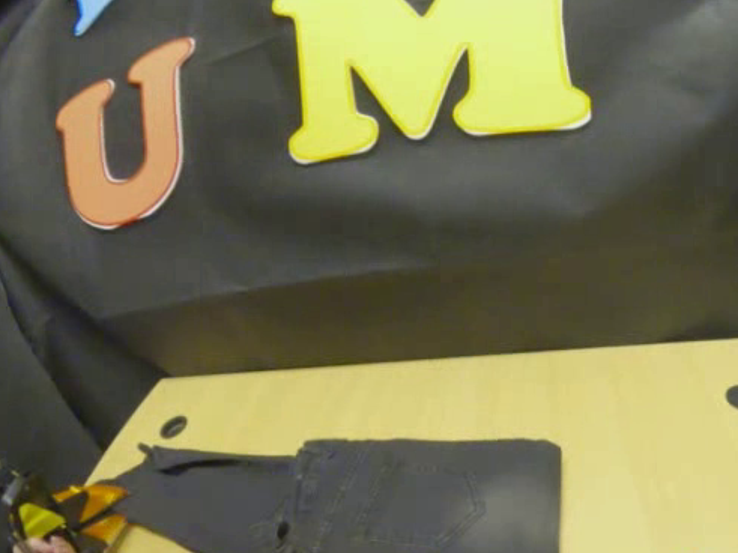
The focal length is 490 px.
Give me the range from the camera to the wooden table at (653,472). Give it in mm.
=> I'd estimate 388 mm.
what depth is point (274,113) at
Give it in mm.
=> I'd estimate 558 mm.
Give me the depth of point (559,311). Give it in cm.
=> Estimated at 60.4 cm.
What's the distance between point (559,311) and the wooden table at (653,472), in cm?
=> approx 28.0 cm
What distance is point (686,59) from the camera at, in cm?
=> Close to 39.5 cm.
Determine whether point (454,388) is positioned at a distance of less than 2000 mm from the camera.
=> yes
